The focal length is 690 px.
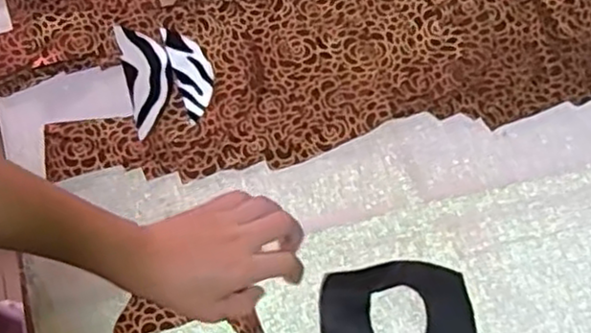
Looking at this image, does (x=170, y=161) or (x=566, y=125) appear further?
(x=566, y=125)

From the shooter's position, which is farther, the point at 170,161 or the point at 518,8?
the point at 518,8

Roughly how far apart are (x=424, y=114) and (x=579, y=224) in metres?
0.15

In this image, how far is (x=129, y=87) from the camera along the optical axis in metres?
0.59

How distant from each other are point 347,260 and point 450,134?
5.63 inches

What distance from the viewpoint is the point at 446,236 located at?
0.60 m

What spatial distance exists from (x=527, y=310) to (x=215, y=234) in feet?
0.86

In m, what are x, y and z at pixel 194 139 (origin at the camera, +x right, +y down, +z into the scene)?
(-0.087, -0.023, 0.583)

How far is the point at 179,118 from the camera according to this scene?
58.4cm

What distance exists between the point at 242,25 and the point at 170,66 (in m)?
0.08

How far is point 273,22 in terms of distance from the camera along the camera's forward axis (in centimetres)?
61.6

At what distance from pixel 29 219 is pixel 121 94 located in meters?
0.19

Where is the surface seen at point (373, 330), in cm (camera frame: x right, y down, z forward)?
(5.8, 12.7, 56.9)

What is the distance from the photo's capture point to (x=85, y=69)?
23.22 inches

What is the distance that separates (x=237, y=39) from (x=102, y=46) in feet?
0.40

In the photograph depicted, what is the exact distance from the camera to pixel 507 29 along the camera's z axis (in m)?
0.65

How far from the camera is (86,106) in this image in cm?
58.3

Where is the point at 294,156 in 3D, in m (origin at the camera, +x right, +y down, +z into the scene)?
(-0.002, -0.009, 0.596)

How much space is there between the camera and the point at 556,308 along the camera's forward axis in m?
0.60

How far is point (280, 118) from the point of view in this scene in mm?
597
